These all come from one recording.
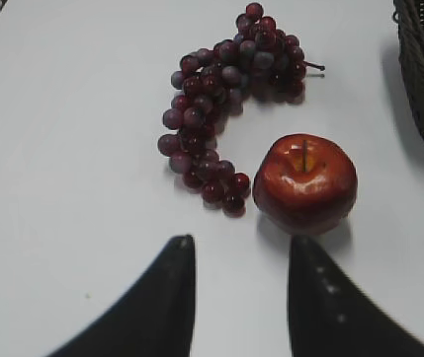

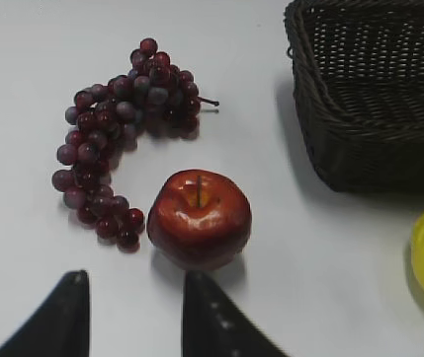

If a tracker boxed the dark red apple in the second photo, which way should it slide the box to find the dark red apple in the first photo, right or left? Right
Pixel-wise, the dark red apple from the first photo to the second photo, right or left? Left
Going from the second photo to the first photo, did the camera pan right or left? Left
